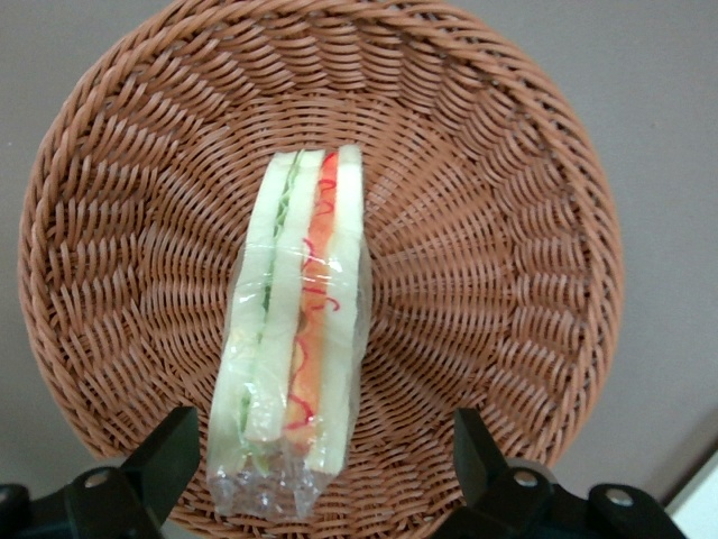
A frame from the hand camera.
Operator: In this picture, how far from the camera is the round reddish-brown wicker basket at 505,246?
Robot: 24.5 centimetres.
Operator: How far are the point at 697,56 and the round reddish-brown wicker basket at 505,246 from each other?
Robot: 13.9 centimetres.
Operator: Which one is closer to the lens, the point at 410,226 or the point at 350,211, in this image?
Robot: The point at 350,211.
